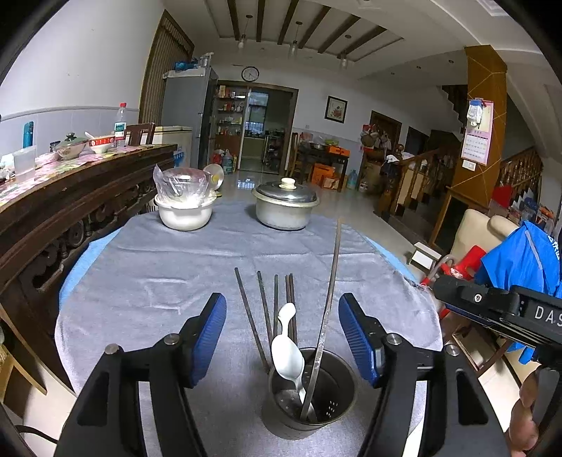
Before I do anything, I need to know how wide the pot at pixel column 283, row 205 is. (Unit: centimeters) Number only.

19.7

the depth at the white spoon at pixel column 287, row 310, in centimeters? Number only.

35.3

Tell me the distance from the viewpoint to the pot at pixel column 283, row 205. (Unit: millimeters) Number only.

589

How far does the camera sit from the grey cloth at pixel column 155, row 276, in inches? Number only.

14.5

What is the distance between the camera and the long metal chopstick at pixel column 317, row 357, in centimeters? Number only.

18.1

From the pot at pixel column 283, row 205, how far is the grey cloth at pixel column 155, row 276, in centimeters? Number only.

37.7

